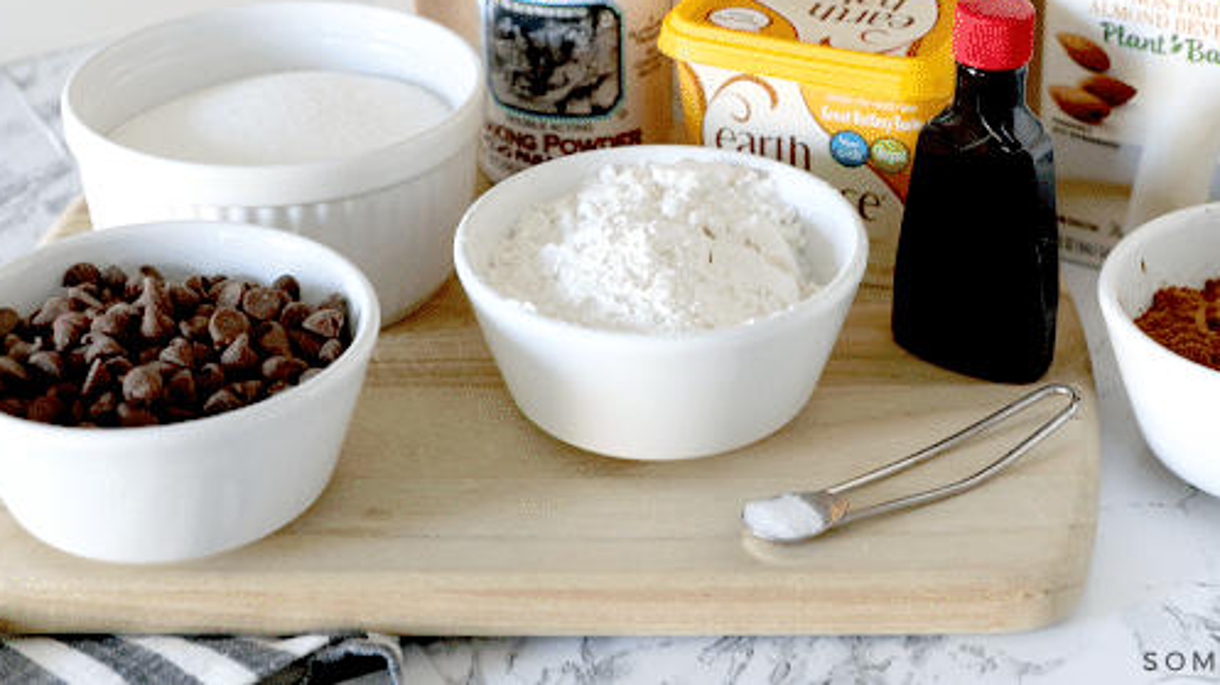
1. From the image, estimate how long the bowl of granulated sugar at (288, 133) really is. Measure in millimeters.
It measures roughly 135 millimeters.
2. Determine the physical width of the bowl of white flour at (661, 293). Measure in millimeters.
About 113 millimeters.
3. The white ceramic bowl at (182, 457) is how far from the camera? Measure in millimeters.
Its depth is about 716 millimeters.
